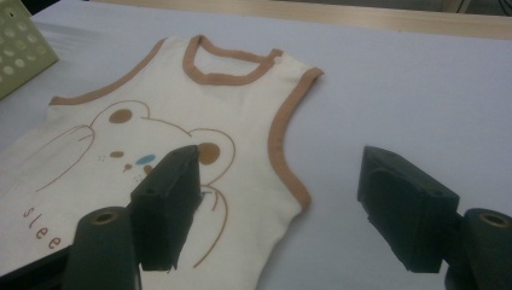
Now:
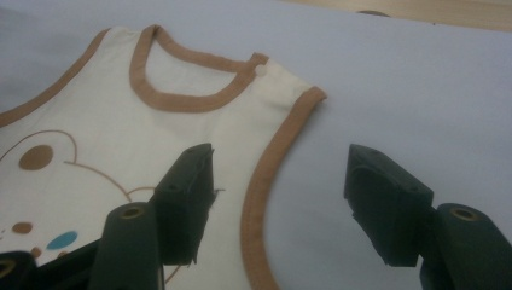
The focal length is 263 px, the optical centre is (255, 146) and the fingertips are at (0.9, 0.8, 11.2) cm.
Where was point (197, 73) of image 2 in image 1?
[232, 63]
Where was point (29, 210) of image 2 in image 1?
[120, 145]
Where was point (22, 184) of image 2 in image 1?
[112, 131]
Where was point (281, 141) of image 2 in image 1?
[293, 99]
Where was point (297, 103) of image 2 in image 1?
[303, 76]
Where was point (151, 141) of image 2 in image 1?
[202, 103]
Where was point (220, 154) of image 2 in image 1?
[250, 109]
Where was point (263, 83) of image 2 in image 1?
[280, 67]
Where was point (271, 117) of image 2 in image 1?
[285, 86]
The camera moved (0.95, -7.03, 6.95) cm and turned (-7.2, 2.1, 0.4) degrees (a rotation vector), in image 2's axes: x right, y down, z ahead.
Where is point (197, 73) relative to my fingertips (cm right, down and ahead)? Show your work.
Same point in image 1: (232, 63)
Lens distortion: small
Without the rotation = (232, 63) rotated by (7.2, -2.1, -0.4) degrees = (220, 25)
Disparity in y = 25 - 73 = -48 px
Pixels from centre = 25 - 146 = -121 px
Depth = (focal length * move down - pixels from centre * move ahead) / disparity = (263 * (-7.03) - (-121) * 6.95) / (-48) = (-1848.89 - (-840.95)) / (-48) = -1007.94 / (-48) = 21.0 cm
Right of the camera = (x - centre x) * depth / focal length = (197 - 255) * 21.0 / 263 = -4.6 cm
Down from the camera = (y - centre y) * depth / focal length = (73 - 146) * 21.0 / 263 = -5.8 cm
From the fingertips = (right, down, depth) - fingertips = (-4.6, -5.8, 21.0) - (0.9, 0.8, 11.2) = (-5.5, -6.6, 9.8) cm
Between the fingers? no
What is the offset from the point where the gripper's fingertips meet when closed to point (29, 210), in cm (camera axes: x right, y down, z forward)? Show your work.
Same point in image 1: (120, 145)
Lens distortion: small
Without the rotation = (120, 145) rotated by (7.2, -2.1, -0.4) degrees = (106, 112)
Disparity in y = 112 - 210 = -98 px
Pixels from centre = 112 - 146 = -34 px
Depth = (focal length * move down - pixels from centre * move ahead) / disparity = (263 * (-7.03) - (-34) * 6.95) / (-98) = (-1848.89 - (-236.3)) / (-98) = -1612.59 / (-98) = 16.5 cm
Right of the camera: about -14.3 cm
Down from the camera: about 4.1 cm
From the fingertips = (right, down, depth) - fingertips = (-14.3, 4.1, 16.5) - (0.9, 0.8, 11.2) = (-15.2, 3.3, 5.3) cm
Between the fingers? no
